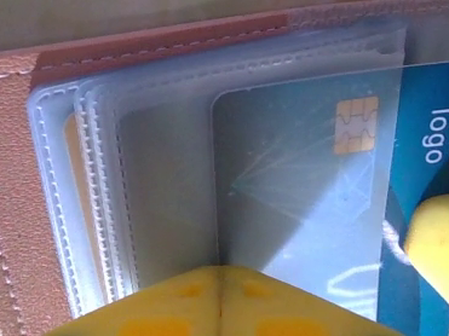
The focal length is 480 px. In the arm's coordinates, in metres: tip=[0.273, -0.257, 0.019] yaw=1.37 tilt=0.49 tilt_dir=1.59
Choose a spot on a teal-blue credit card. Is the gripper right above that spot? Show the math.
Teal-blue credit card: pixel (329, 161)
Going straight down, the gripper lands at: (220, 261)
Error right in the image ≈ 0.021 m
Error up in the image ≈ 0.021 m
Image right, in the arm's axes = (cos(yaw), sin(yaw)) = (cos(1.37), sin(1.37)) = (0.199, 0.980)
Image up, in the arm's axes = (-sin(yaw), cos(yaw)) = (-0.980, 0.199)
Move = error right · image right + error up · image up = 0.021 · (0.199, 0.980) + 0.021 · (-0.980, 0.199) = (-0.016, 0.025) m
Target = tip + move = (0.273, -0.257) + (-0.016, 0.025) = (0.257, -0.232) m
Length of the move = √((-0.016)² + 0.025²) = 0.030 m
Lined up (within 0.02 m)? 0.030 ≥ 0.02, so no
